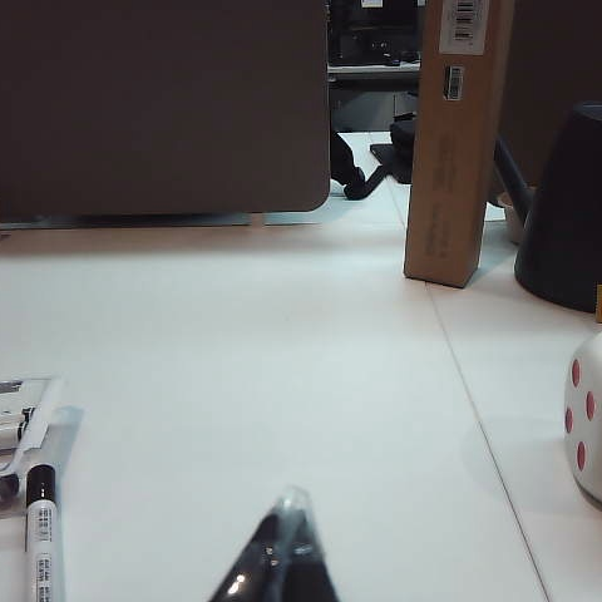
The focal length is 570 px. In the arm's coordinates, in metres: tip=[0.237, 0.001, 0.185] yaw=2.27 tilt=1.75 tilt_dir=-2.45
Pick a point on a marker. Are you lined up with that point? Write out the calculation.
Marker: pixel (44, 571)
Spot straight below the gripper: below the picture
Gap right in the picture: about -0.143 m
Gap up in the picture: about 0.135 m
Picture right, in the arm's axes = (cos(yaw), sin(yaw)) = (cos(2.27), sin(2.27)) = (-0.644, 0.765)
Picture up, in the arm's axes = (-sin(yaw), cos(yaw)) = (-0.765, -0.644)
Move = gap right * picture right + gap up * picture up = -0.143 * (-0.644, 0.765) + 0.135 * (-0.765, -0.644) = (-0.011, -0.196) m
Goal = tip + move = (0.237, 0.001) + (-0.011, -0.196) = (0.226, -0.195) m
Length of the move = sqrt((-0.011)^2 + (-0.196)^2) = 0.196 m
Lined up (within 0.02 m)? 0.196 >= 0.02, so no
